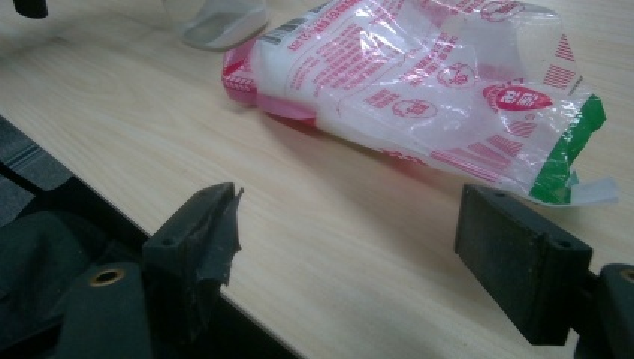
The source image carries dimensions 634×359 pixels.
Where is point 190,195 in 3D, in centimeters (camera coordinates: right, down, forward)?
(-7.1, 0.9, 18.4)

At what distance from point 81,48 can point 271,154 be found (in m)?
0.251

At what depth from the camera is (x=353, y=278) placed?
5.73 inches

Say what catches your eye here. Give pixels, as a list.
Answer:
- bag (419, 90)

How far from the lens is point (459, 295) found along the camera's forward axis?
13.6 centimetres

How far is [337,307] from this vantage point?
0.139 m

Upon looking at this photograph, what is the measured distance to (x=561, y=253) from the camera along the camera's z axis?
6.4 cm

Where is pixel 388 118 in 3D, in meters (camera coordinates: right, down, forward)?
(0.034, -0.029, 0.156)

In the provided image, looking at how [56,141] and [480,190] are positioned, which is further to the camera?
[56,141]

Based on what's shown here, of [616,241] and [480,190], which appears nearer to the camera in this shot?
[480,190]

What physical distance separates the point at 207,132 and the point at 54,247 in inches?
6.63

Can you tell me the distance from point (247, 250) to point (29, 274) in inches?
8.00

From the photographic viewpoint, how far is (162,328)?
2.64 inches

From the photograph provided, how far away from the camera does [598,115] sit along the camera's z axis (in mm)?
148

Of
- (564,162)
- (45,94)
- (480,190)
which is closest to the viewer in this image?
(480,190)

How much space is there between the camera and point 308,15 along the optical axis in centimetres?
20.9

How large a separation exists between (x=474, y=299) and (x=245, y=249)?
0.105m

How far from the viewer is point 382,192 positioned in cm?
17.3
